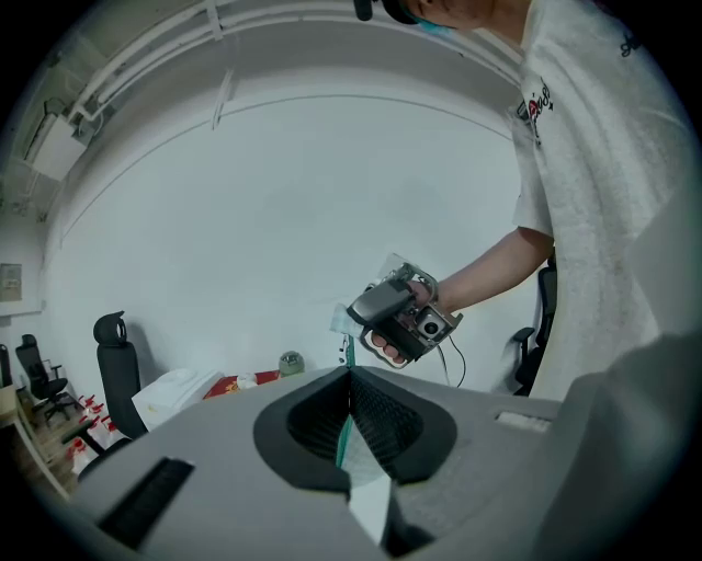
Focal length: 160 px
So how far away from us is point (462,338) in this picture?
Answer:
728 millimeters or so.
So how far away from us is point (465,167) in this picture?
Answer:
760 millimeters or so.
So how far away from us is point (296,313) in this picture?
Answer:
638 millimeters or so.
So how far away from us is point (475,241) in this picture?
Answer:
764 millimeters or so.
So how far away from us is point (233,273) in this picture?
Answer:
598 millimeters or so.
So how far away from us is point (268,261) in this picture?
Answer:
620 millimeters or so.
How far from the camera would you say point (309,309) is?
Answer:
Somewhere near 646 millimeters.
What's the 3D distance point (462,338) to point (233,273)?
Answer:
My estimate is 1098 millimeters.
